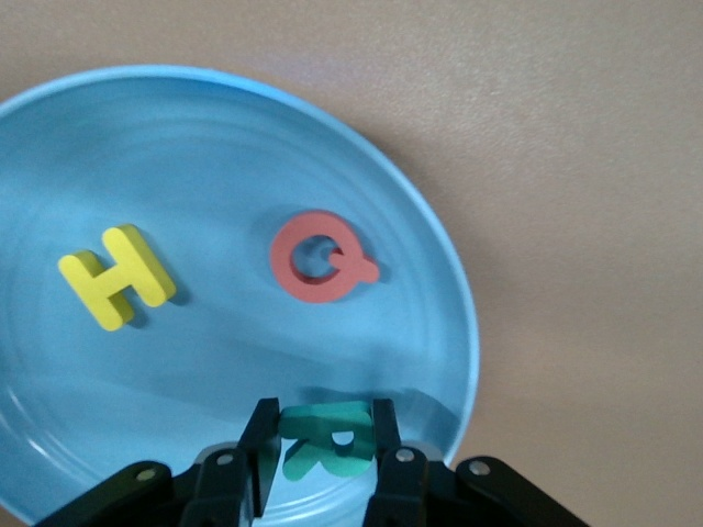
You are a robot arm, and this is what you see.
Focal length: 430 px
### What's the z-distance of the surface at <309, 415> from the camera? Use inches.
about 5.8 inches

### What's the z-distance of the surface at <101, 132> from the camera? Use inches.
about 5.3 inches

### What's the z-distance of the surface at <578, 291> from the camera? Use inches.
about 6.4 inches

### What's the z-distance of the surface at <386, 394> from the camera? Use inches.
about 6.6 inches

### What's the z-distance of the surface at <325, 369> from the camera? Use inches.
about 6.6 inches

### What's the z-distance of the surface at <232, 362> from the camera? Use inches.
about 6.6 inches

### Estimate the camera's range to the surface at <553, 82>. Use inches.
about 5.5 inches

### Can you estimate how far the surface at <232, 362> is from the surface at <553, 82>? Use inches.
about 6.0 inches

